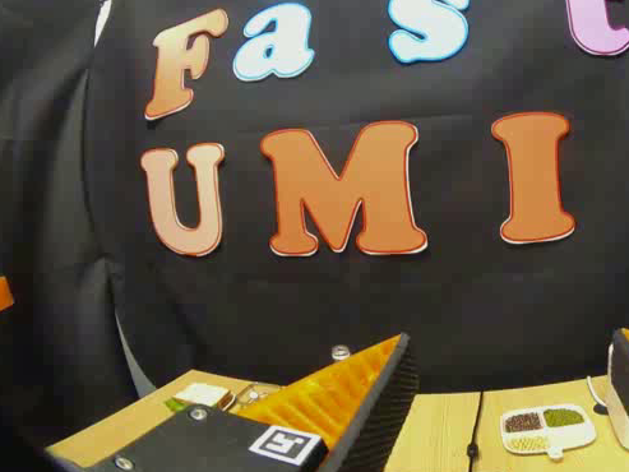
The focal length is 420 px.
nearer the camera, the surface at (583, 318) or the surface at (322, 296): the surface at (583, 318)
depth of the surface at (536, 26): 0.708m
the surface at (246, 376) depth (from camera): 1.110m
